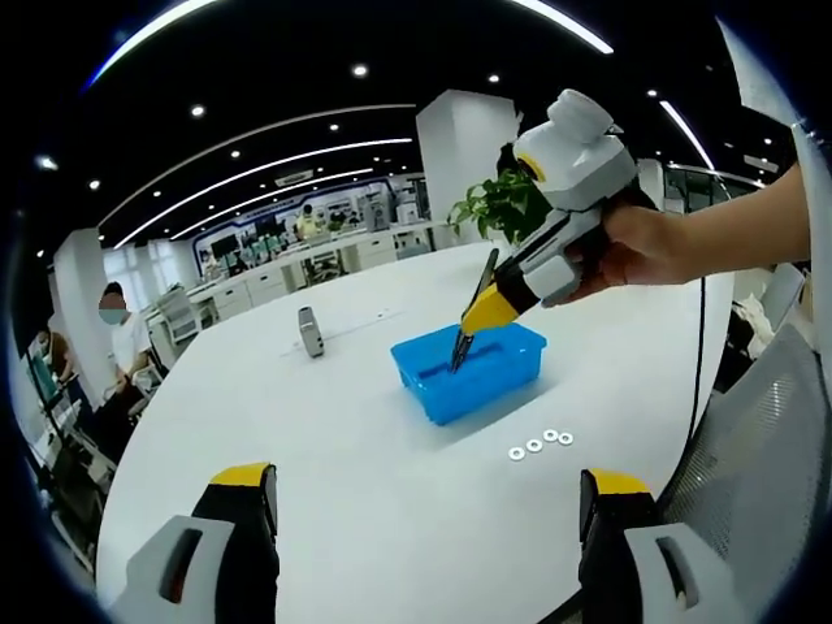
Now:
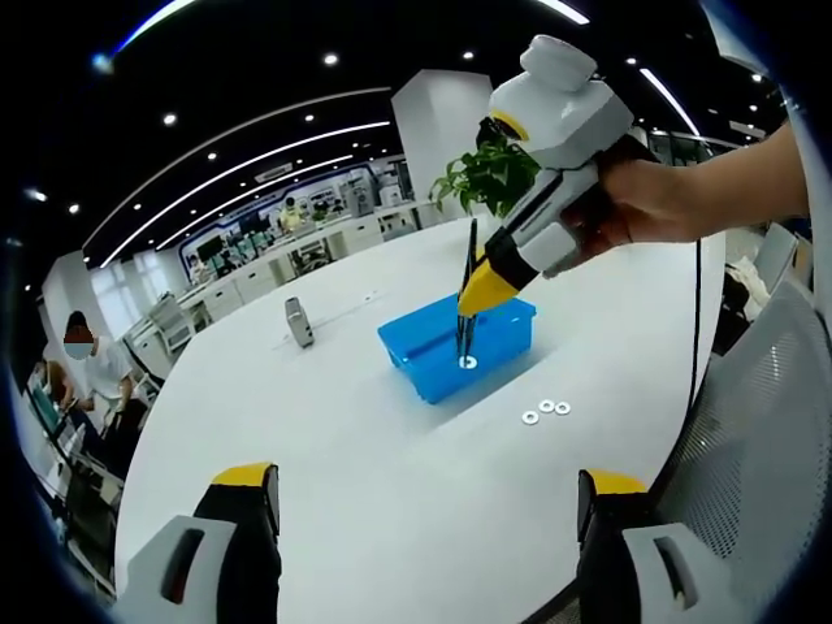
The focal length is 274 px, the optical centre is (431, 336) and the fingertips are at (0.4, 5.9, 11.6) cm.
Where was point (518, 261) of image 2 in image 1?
[523, 288]
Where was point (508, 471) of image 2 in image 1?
[511, 495]
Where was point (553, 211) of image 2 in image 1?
[557, 245]
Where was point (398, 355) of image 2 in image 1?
[409, 375]
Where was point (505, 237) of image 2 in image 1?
[513, 265]
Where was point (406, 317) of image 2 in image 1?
[419, 339]
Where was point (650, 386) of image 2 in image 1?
[651, 418]
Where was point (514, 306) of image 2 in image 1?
[524, 336]
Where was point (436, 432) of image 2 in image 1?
[443, 452]
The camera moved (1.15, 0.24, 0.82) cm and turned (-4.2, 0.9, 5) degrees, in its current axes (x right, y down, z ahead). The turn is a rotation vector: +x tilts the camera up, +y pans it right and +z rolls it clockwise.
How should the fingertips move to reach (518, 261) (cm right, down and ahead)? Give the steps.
Match in image 1: (523, 288)
Lens distortion: too large to triangulate
Estimated depth ≈ 15.5 cm
Right of the camera ≈ 5.2 cm
Down from the camera ≈ -4.5 cm
From the fingertips = (right, down, depth) - fingertips = (5.2, -4.5, 15.5) - (0.4, 5.9, 11.6) = (4.8, -10.4, 3.9) cm
Between the fingers? no
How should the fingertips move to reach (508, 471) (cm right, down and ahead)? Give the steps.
Match in image 1: (511, 495)
Lens distortion: too large to triangulate
Estimated depth ≈ 20.4 cm
Right of the camera ≈ 6.5 cm
Down from the camera ≈ 11.4 cm
From the fingertips = (right, down, depth) - fingertips = (6.5, 11.4, 20.4) - (0.4, 5.9, 11.6) = (6.1, 5.5, 8.8) cm
Between the fingers? no
